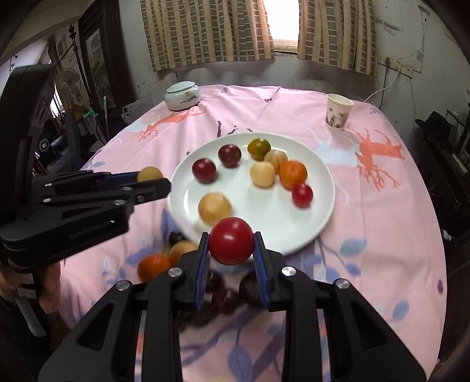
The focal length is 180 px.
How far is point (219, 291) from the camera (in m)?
0.18
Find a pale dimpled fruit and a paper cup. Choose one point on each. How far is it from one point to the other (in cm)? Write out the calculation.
Pale dimpled fruit: pixel (261, 173), depth ≈ 26.9 cm
Paper cup: pixel (340, 105), depth ≈ 33.4 cm
Difference across the image ≈ 27.3 cm
Depth difference = 33.4 − 26.9 = 6.5 cm
Distance = √(difference across the image² + depth difference²) = √(27.3² + 6.5²) = 28.1 cm
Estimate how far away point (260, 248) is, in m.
0.10
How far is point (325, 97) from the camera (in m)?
0.53
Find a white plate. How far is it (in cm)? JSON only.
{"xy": [286, 227], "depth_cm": 23.3}
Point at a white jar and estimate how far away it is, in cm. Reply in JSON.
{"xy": [181, 96], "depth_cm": 54.5}
